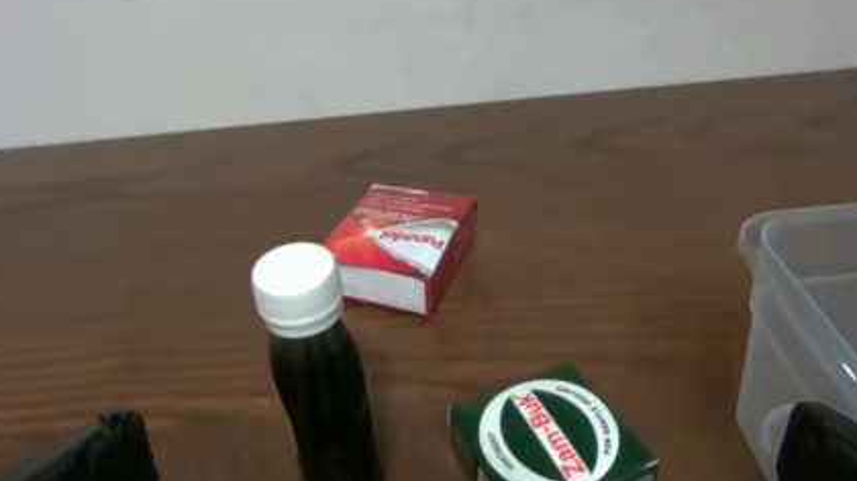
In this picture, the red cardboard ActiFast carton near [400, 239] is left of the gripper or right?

left

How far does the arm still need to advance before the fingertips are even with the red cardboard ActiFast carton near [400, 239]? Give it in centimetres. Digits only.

25.8

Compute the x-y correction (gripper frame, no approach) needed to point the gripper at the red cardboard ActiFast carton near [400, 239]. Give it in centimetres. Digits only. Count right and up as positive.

[-2.8, -10.9]

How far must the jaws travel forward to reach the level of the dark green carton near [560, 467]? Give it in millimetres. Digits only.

111

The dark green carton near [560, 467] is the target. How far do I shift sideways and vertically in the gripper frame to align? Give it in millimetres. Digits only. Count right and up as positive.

[42, -127]

